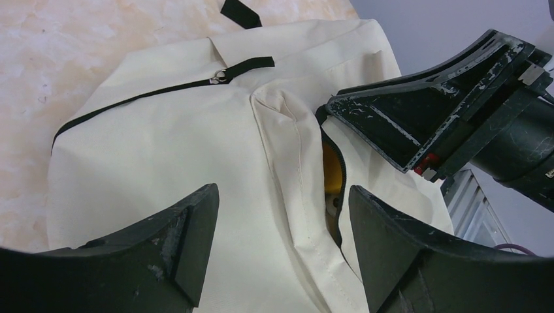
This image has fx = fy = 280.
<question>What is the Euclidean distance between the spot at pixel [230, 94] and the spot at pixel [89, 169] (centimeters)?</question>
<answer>Best guess: 11.8 cm.</answer>
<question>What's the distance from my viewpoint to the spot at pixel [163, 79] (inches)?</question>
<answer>Somewhere near 9.3 in.</answer>
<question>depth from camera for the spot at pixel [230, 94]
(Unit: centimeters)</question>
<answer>Estimated at 23.8 cm.</answer>
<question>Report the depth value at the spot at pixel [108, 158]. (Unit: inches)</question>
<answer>I'd say 7.9 in.</answer>
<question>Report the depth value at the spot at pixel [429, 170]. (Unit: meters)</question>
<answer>That's 0.194 m.</answer>
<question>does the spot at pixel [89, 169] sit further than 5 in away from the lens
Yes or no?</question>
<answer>Yes.</answer>
